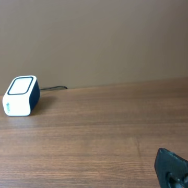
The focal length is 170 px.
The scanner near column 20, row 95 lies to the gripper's left.
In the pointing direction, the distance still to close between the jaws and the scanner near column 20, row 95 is 38.1 centimeters.
